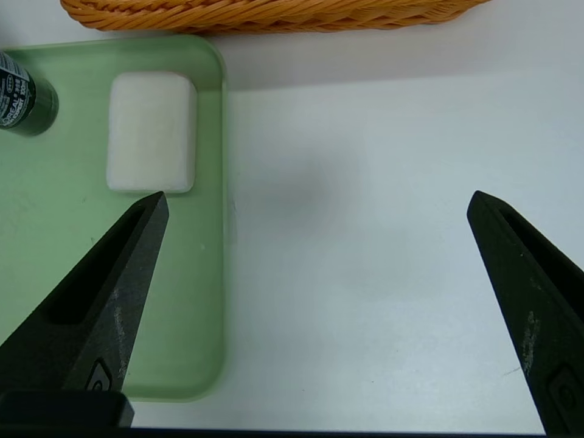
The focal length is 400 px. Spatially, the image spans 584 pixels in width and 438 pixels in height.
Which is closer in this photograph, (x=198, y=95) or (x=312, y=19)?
(x=312, y=19)

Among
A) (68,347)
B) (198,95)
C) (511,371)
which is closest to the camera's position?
(68,347)

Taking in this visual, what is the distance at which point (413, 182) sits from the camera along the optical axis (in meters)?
0.291

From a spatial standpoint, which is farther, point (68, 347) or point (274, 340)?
point (274, 340)

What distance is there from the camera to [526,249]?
0.098 m

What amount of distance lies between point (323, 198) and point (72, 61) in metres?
0.234

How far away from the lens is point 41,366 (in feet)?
0.220

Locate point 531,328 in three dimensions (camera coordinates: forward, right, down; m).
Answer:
(0.092, 0.056, 0.025)

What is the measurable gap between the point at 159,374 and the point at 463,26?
34.8 centimetres

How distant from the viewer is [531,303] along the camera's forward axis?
92 millimetres

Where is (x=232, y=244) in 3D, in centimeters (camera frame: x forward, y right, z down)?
(29.2, -4.4, 1.9)

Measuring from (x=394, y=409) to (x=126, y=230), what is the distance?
0.242 m

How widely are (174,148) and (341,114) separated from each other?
0.412 ft

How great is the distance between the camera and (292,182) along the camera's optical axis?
0.296m

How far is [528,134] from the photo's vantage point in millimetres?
293

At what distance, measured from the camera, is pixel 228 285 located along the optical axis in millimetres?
288

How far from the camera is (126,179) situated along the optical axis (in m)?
0.272
